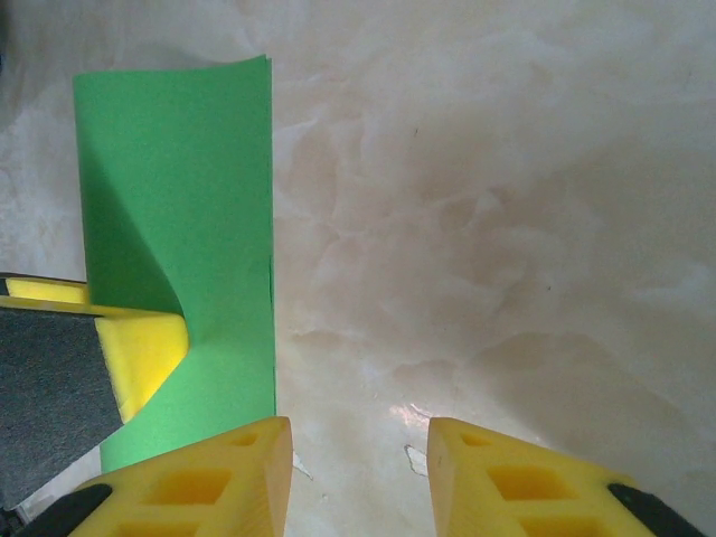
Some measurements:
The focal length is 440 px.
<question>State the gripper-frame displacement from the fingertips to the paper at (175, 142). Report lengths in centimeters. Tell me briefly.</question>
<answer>7.0 centimeters left, 4.5 centimeters up and 10.4 centimeters forward, gripper frame.</answer>
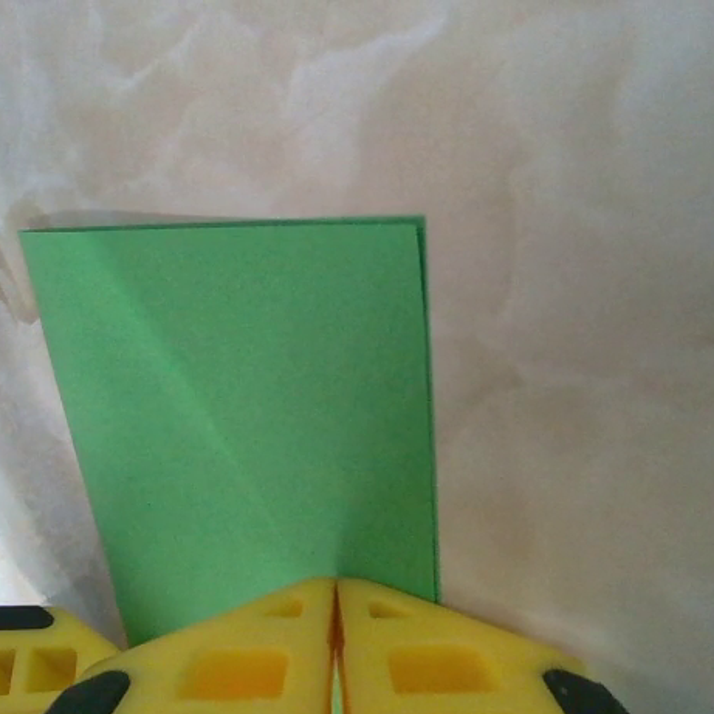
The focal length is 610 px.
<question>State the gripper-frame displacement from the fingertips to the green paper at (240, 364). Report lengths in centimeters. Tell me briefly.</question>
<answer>1.5 centimeters left, 3.5 centimeters up and 1.4 centimeters forward, gripper frame.</answer>
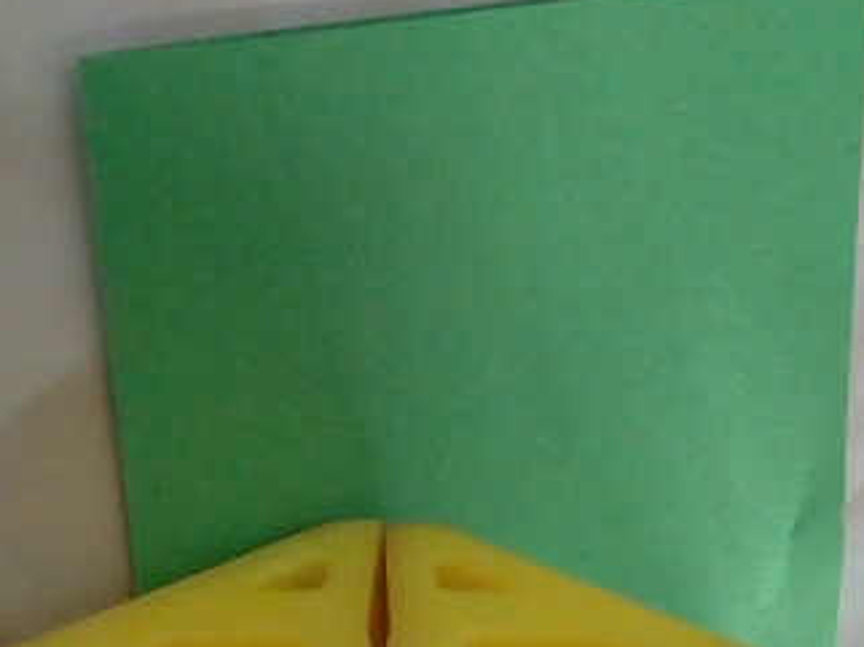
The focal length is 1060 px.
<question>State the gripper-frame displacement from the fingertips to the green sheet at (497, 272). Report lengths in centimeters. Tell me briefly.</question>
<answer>1.1 centimeters right, 2.2 centimeters up and 1.5 centimeters forward, gripper frame.</answer>
